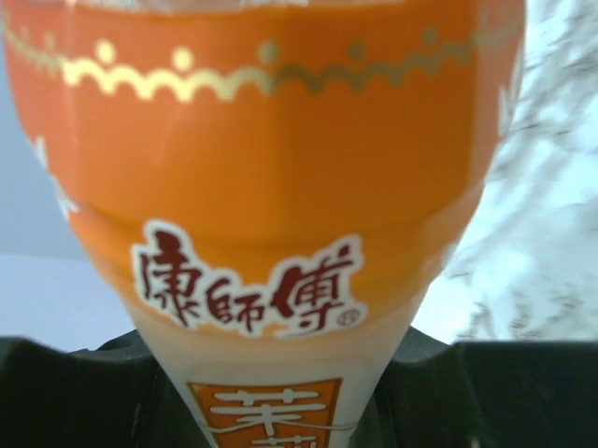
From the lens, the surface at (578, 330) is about 8.9 inches away.
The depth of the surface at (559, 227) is 9.5 inches.
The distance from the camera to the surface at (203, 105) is 1.5 inches.
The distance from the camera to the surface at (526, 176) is 10.2 inches.
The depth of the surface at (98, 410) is 1.7 inches.
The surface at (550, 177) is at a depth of 9.8 inches.
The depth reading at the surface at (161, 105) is 1.5 inches.
